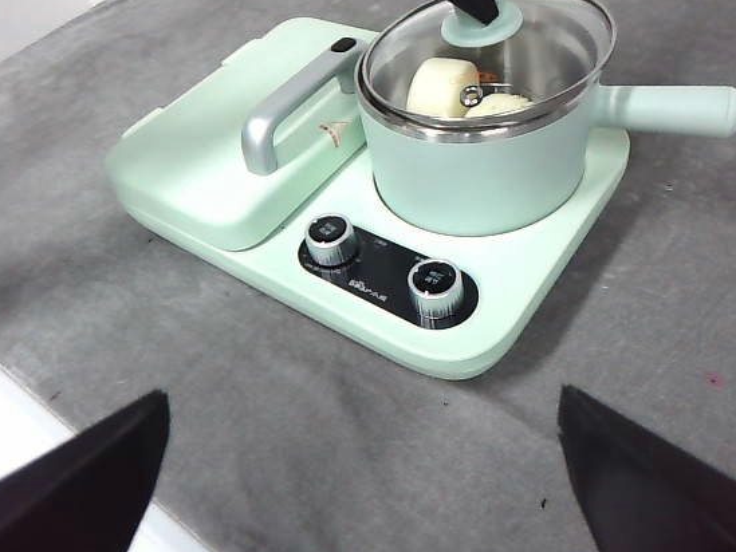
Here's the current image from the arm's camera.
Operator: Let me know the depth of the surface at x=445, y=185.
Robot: About 37.7 centimeters from the camera.
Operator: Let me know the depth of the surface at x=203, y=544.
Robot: About 36.1 centimeters from the camera.
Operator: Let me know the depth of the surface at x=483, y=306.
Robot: About 37.0 centimeters from the camera.
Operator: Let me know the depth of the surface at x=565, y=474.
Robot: About 35.2 centimeters from the camera.
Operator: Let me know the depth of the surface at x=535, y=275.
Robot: About 37.9 centimeters from the camera.
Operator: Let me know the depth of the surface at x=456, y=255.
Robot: About 40.1 centimeters from the camera.
